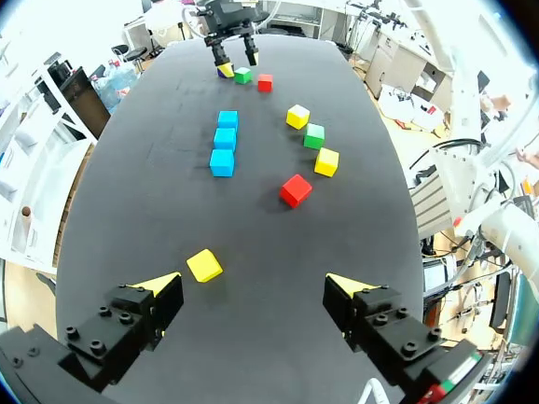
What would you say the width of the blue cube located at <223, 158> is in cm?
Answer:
3.4 centimetres
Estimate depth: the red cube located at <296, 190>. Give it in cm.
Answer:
25.8 centimetres
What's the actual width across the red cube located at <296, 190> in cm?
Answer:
4.0 centimetres
